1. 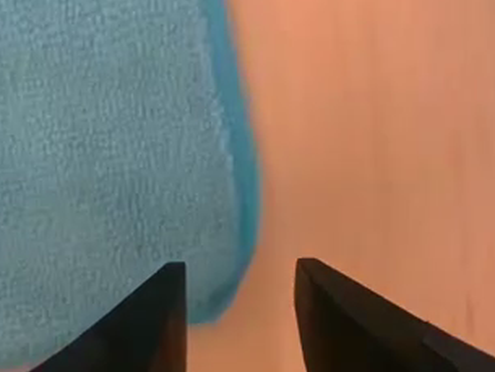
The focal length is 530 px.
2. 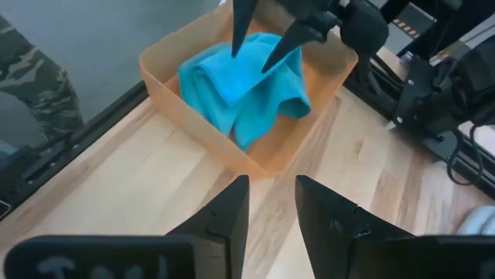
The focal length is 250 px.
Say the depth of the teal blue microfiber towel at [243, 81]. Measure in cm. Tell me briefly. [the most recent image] About 30.1cm from the camera.
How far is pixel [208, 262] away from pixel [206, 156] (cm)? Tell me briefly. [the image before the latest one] Looks like 2.4cm.
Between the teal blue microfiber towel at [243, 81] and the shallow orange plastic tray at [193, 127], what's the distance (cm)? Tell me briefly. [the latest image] Somewhere around 8.3cm.
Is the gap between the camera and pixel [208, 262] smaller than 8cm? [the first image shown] Nope
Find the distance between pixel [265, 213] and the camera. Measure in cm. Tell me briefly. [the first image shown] I'd estimate 12.2cm.
